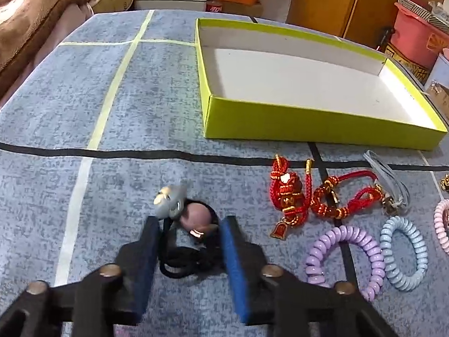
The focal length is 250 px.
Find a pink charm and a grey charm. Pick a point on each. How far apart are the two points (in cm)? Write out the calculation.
Pink charm: pixel (196, 219), depth ≈ 11.7 cm
Grey charm: pixel (169, 199), depth ≈ 12.1 cm
Offset in the image plane ≈ 1.6 cm
Depth offset = 12.1 − 11.7 = 0.4 cm
Total distance = √(offset in the image plane² + depth offset²) = √(1.6² + 0.4²) = 1.6 cm
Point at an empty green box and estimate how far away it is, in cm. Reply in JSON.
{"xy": [314, 120], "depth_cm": 14.8}
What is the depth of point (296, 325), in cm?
5.1
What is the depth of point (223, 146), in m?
0.161
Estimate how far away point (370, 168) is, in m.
0.154
